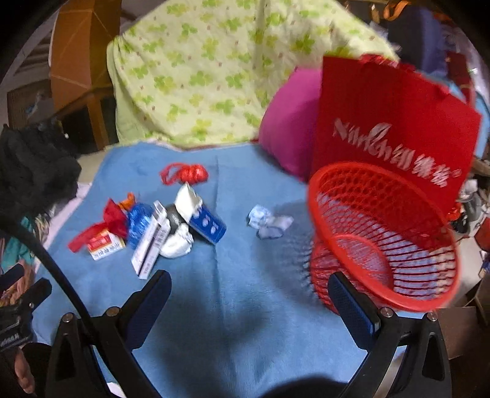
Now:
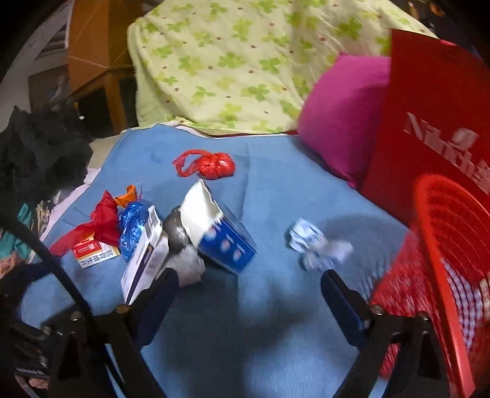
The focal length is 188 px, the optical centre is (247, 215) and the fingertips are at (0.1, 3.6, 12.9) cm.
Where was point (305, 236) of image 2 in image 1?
[259, 216]
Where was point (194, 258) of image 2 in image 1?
[186, 232]
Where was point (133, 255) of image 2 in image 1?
[143, 237]
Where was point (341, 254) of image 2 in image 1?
[284, 224]
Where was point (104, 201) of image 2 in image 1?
[110, 206]
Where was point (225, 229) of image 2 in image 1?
[204, 211]
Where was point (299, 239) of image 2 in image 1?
[255, 219]
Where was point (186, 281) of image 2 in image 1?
[180, 251]
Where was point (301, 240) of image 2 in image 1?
[256, 219]
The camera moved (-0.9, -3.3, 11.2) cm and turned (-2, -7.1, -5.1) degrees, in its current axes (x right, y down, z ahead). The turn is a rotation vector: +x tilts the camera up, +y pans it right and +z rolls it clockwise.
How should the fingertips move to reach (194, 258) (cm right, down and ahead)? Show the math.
Same point in image 1: (186, 232)
Lens distortion: small
Without the rotation = (186, 232) rotated by (2, 7.1, 5.1) degrees = (210, 221)
Shift in y = 221 − 258 = -37 px
Pixels from centre = 221 − 215 = 6 px
Depth = (focal length × move down − pixels from centre × move ahead) / shift = (188 × (-3.3) − 6 × 11.2) / (-37) = (-620.4 − 67.2) / (-37) = -687.6 / (-37) = 18.6 cm
Right of the camera ≈ -5.5 cm
Down from the camera ≈ 4.5 cm
From the fingertips = (right, down, depth) − fingertips = (-5.5, 4.5, 18.6) − (0.1, 3.6, 12.9) = (-5.6, 0.9, 5.7) cm
Between the fingers? no
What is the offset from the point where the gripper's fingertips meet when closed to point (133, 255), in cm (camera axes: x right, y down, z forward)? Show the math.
Same point in image 1: (143, 237)
Lens distortion: large, but it mostly cancels out here
Without the rotation = (143, 237) rotated by (2, 7.1, 5.1) degrees = (171, 222)
Shift in x = 171 − 133 = 38 px
Pixels from centre = 171 − 247 = -76 px
Depth = (focal length × move right − pixels from centre × move ahead) / shift = (188 × (-0.9) − (-76) × 11.2) / 38 = (-169.2 − (-851.2)) / 38 = 682 / 38 = 17.9 cm
Right of the camera ≈ -12.8 cm
Down from the camera ≈ 4.5 cm
From the fingertips = (right, down, depth) − fingertips = (-12.8, 4.5, 17.9) − (0.1, 3.6, 12.9) = (-12.9, 0.9, 5.0) cm
Between the fingers? no
